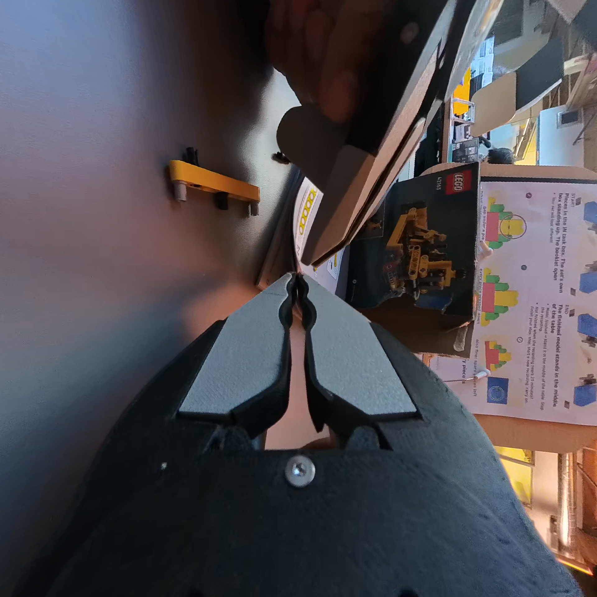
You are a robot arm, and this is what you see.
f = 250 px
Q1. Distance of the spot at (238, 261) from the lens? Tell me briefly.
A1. Roughly 14.8 centimetres.

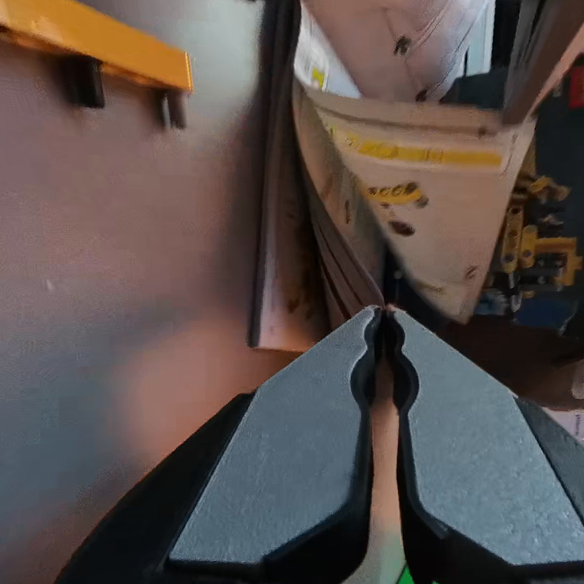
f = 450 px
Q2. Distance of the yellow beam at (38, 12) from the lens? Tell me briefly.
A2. Roughly 9.4 centimetres.

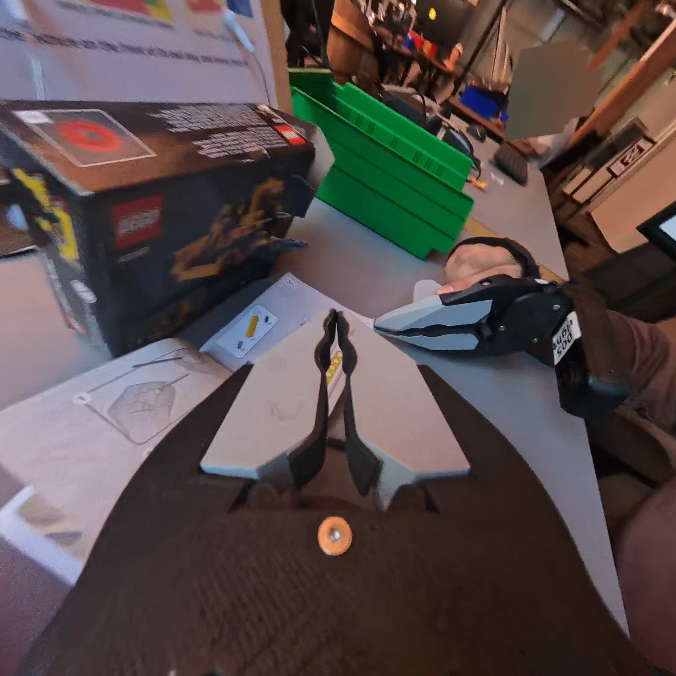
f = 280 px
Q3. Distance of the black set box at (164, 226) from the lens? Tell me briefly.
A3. Roughly 12.3 centimetres.

